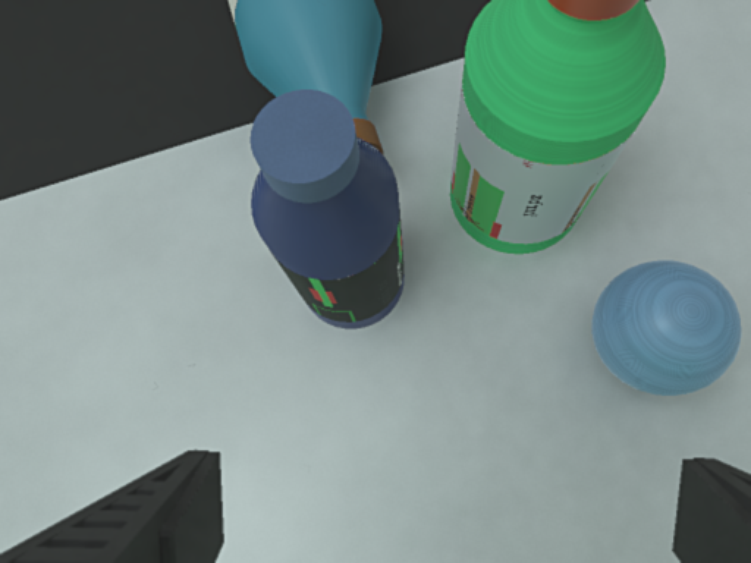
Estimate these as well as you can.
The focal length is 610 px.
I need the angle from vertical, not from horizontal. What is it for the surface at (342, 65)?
around 55 degrees

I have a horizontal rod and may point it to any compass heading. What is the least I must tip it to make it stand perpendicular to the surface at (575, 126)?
around 33 degrees

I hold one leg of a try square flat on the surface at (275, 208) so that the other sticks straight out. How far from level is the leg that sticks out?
around 26 degrees

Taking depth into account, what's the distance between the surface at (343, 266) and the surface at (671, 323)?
around 12.6 cm

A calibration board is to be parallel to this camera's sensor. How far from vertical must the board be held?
around 73 degrees

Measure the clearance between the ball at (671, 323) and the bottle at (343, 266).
around 8.5 cm

